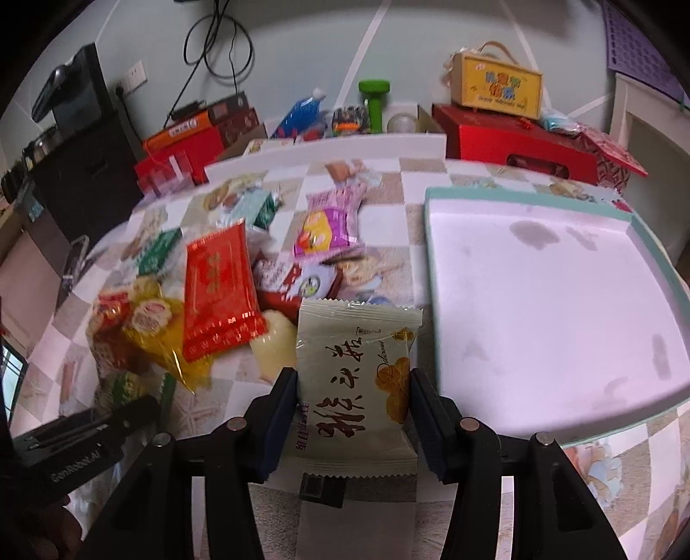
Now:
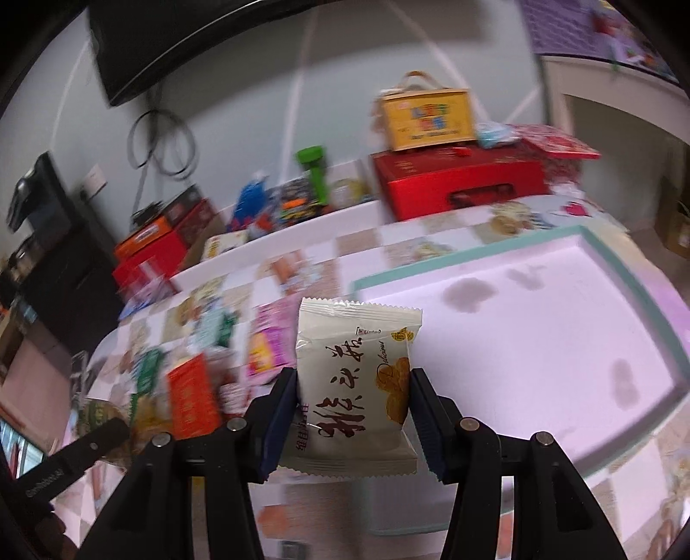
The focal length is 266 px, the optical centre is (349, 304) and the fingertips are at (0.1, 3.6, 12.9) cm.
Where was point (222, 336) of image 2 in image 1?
[261, 218]
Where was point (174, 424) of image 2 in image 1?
[188, 299]
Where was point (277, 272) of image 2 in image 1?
[332, 172]
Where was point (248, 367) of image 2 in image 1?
[294, 247]
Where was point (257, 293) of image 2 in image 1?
[305, 188]
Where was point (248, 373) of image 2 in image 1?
[294, 252]
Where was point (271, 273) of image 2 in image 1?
[324, 172]
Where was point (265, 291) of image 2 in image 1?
[317, 187]
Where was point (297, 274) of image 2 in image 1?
[355, 176]
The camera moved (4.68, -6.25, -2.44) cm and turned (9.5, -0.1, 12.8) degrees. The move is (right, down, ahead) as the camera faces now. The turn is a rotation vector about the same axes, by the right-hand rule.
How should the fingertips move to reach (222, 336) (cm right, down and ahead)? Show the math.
Match in image 1: (261, 218)
Lens distortion: too large to triangulate
Depth by eye ≈ 29.0 cm
Right of the camera ≈ -15.1 cm
Down from the camera ≈ 3.8 cm
Offset = (right, down, depth) − fingertips = (-15.1, 3.8, 29.0) − (0.1, 3.6, 12.9) = (-15.2, 0.2, 16.1) cm
Between the fingers? no
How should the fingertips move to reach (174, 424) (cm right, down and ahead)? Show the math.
Match in image 1: (188, 299)
Lens distortion: too large to triangulate
Depth by eye ≈ 17.9 cm
Right of the camera ≈ -15.4 cm
Down from the camera ≈ 10.6 cm
Offset = (right, down, depth) − fingertips = (-15.4, 10.6, 17.9) − (0.1, 3.6, 12.9) = (-15.5, 7.0, 5.0) cm
Between the fingers? no
